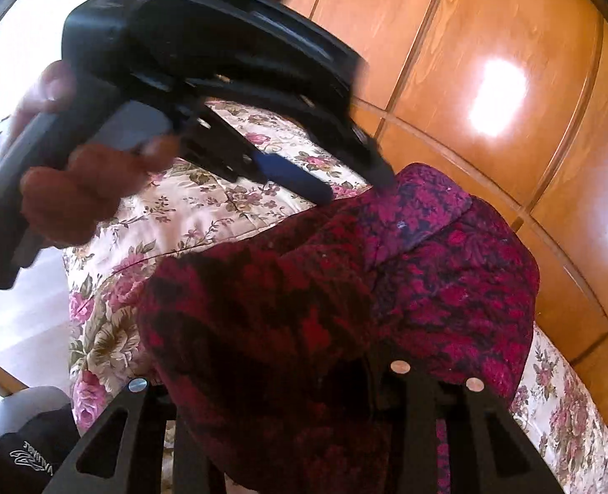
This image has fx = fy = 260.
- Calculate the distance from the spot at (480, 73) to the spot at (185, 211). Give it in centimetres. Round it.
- About 61 centimetres.
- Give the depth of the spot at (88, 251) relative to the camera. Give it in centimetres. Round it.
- About 18 centimetres.
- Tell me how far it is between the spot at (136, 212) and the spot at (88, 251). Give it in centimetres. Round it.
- About 7 centimetres.
